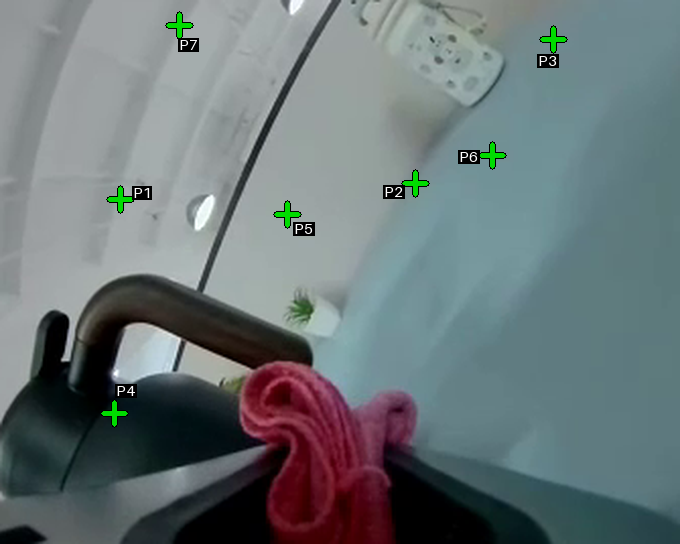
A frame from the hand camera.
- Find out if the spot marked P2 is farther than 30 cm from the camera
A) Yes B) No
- A)
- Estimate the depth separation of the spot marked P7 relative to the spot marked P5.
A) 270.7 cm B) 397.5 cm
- A)
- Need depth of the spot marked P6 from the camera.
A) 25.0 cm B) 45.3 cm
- A)
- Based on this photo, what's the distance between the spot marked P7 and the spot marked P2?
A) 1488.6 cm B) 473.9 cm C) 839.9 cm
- B)
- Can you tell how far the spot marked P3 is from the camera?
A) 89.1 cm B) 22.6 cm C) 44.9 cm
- B)
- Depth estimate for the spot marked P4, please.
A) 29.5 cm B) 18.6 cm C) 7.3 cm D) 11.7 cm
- D)
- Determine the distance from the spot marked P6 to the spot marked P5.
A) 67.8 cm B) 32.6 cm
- B)
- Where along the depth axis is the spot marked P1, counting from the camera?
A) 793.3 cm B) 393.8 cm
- B)
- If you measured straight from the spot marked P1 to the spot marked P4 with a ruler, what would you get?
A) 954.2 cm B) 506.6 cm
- B)
